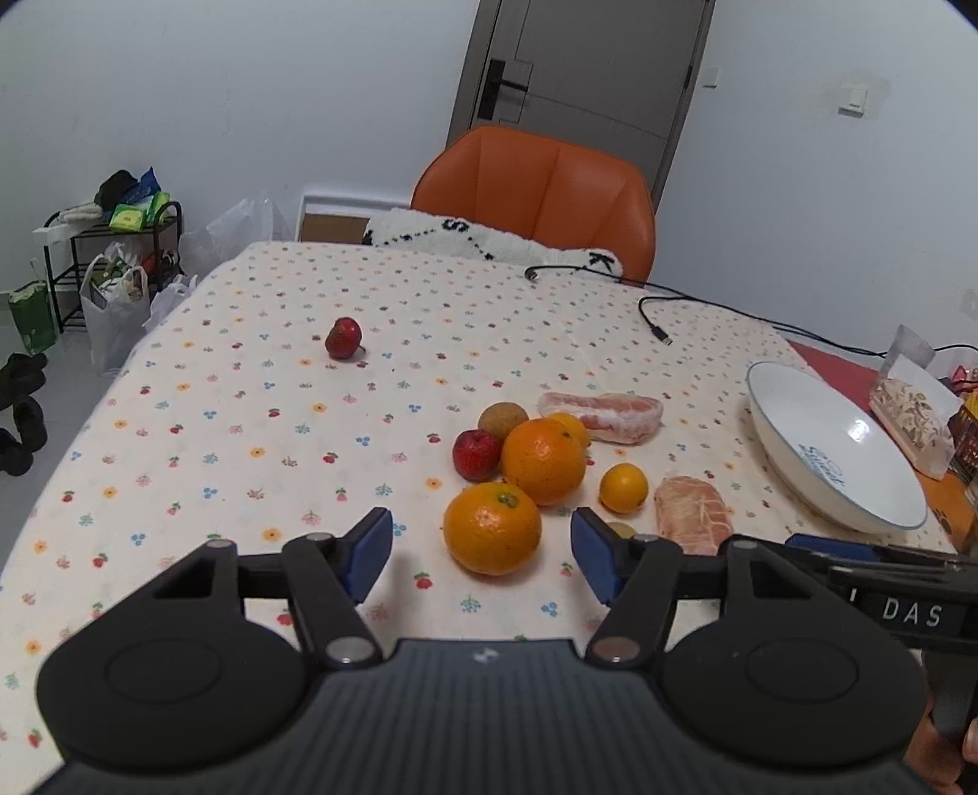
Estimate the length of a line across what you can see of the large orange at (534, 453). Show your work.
Physical size ≈ 4.0 cm
Endpoints: (509, 434), (578, 485)
Size in pixels = sqrt((578 - 509)^2 + (485 - 434)^2) = 86 px
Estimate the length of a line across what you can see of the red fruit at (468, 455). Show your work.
Physical size ≈ 2.3 cm
Endpoints: (452, 455), (500, 455)
Size in pixels = 500 - 452 = 48 px
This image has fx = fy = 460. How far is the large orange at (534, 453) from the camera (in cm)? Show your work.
Depth = focal length * physical size / size in pixels = 460 * 4.0 / 86 = 21.4 cm
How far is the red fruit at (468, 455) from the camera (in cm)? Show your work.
Depth = focal length * physical size / size in pixels = 460 * 2.3 / 48 = 22.0 cm
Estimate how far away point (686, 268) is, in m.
1.479
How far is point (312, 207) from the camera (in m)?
1.449
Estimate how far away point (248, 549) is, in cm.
16.0
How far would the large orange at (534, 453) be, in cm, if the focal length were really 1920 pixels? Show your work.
Depth = focal length * physical size / size in pixels = 1920 * 4.0 / 86 = 89.3 cm
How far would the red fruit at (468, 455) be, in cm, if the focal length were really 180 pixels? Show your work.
Depth = focal length * physical size / size in pixels = 180 * 2.3 / 48 = 8.6 cm
